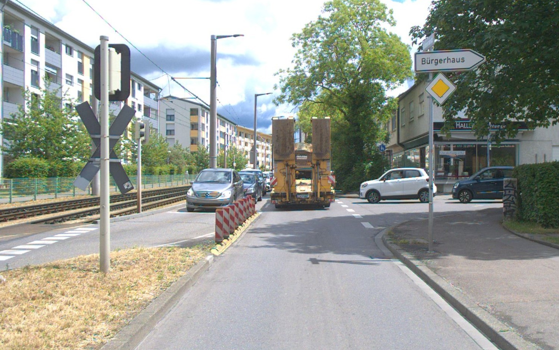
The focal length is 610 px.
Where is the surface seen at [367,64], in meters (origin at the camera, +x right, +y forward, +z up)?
(5.40, 37.06, 6.48)

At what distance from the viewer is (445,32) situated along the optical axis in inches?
682

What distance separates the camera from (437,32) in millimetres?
17219

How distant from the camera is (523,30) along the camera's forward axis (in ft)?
43.4

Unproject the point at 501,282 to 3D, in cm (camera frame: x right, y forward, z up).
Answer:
(283, 760, -131)

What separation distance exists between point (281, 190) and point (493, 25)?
10.9 metres

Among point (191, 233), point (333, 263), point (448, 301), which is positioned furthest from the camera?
point (191, 233)

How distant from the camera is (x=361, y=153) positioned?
40590 mm

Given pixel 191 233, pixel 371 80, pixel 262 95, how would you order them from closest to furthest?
pixel 191 233 → pixel 371 80 → pixel 262 95

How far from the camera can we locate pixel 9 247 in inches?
474

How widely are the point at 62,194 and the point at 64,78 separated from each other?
91.5 feet

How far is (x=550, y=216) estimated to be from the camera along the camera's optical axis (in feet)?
43.4

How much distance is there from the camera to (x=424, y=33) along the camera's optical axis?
681 inches

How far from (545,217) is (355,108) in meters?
27.3

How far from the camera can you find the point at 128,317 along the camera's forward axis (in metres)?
5.90

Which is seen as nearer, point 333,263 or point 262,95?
point 333,263

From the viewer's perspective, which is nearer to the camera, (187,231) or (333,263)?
(333,263)

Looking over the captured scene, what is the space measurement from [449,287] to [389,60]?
3069 centimetres

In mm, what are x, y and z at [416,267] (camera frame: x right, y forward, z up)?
(2208, 9679, -1426)

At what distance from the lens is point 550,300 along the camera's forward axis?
6567 millimetres

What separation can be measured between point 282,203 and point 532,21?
12673 mm

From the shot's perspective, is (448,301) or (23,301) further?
(448,301)

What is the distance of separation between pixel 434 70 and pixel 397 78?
96.1 feet
